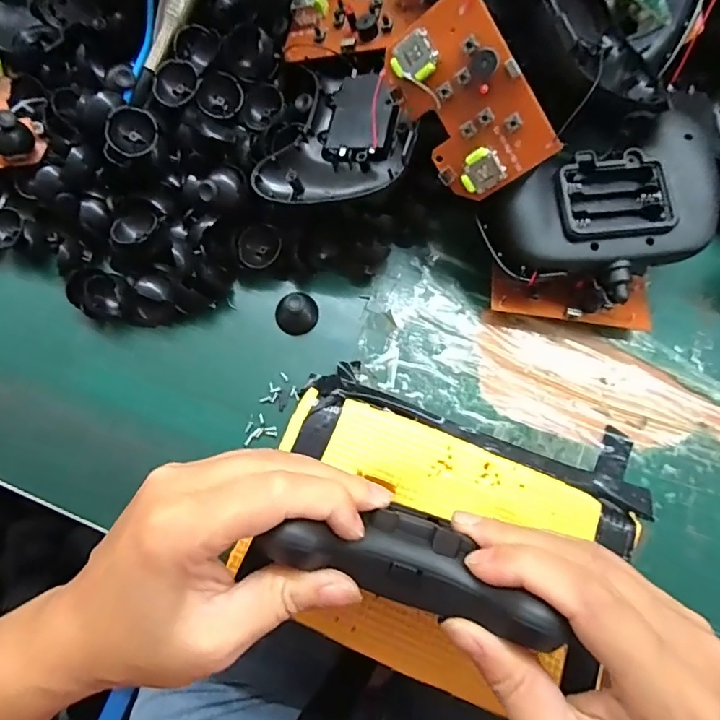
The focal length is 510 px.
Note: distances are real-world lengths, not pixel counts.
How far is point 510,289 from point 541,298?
0.061 ft

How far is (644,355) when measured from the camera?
0.325 m

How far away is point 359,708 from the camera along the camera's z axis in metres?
0.389

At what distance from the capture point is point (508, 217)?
0.294 m

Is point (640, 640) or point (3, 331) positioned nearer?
point (640, 640)

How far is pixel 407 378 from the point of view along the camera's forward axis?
316 millimetres

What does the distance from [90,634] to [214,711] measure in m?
0.281

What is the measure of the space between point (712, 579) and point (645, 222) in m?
0.196

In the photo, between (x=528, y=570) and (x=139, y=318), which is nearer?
(x=528, y=570)

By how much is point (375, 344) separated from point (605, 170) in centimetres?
16.0

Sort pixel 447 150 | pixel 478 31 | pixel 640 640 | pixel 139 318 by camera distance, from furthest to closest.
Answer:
pixel 139 318 > pixel 447 150 > pixel 478 31 > pixel 640 640

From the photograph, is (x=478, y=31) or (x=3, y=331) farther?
(x=3, y=331)

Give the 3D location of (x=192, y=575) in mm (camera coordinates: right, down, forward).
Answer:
(-58, 74, 172)

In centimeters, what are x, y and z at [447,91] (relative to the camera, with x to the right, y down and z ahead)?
(4.3, -13.6, 26.4)

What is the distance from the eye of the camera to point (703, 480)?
12.05 inches

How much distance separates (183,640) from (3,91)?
37.3 cm

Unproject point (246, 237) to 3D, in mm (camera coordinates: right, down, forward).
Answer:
(-71, -76, 316)

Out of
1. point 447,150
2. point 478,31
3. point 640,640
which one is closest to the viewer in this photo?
point 640,640

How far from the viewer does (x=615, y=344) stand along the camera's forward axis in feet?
1.073

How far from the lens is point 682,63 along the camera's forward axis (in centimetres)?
34.4

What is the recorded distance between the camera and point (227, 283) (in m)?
0.323

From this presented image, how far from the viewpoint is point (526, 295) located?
31.9 centimetres

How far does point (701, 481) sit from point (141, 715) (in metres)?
0.453
